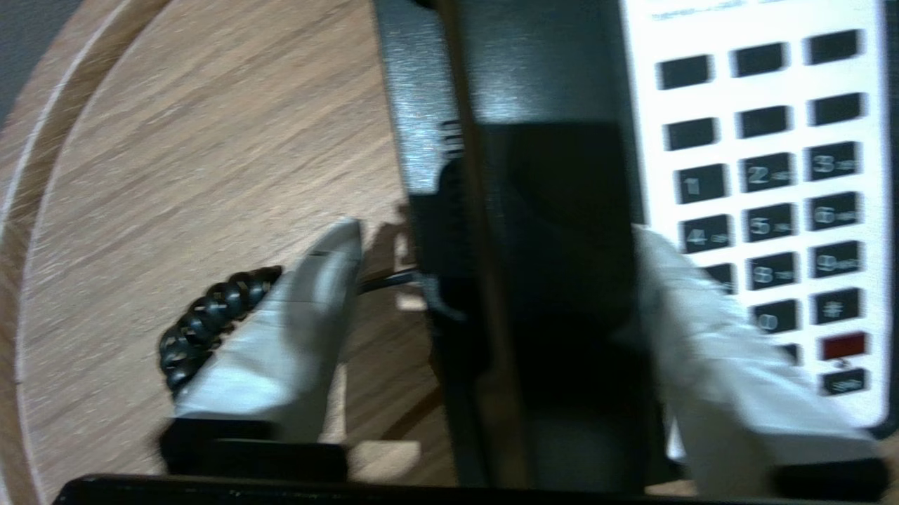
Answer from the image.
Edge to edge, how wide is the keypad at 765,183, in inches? approx. 0.4 in
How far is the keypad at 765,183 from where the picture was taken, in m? approx. 0.140 m
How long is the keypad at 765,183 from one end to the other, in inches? approx. 0.6 in
